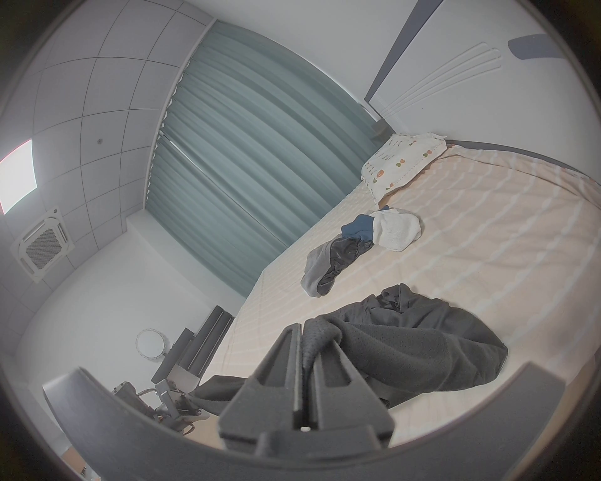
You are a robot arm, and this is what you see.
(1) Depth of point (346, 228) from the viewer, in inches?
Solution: 24.7 inches.
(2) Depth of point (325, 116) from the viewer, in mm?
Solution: 1275 millimeters.
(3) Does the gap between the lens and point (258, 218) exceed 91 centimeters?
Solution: Yes.
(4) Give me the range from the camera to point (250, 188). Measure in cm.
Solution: 181.1 centimeters.
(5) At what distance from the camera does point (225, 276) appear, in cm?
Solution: 281.6 centimeters.
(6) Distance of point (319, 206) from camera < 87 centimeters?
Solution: No.
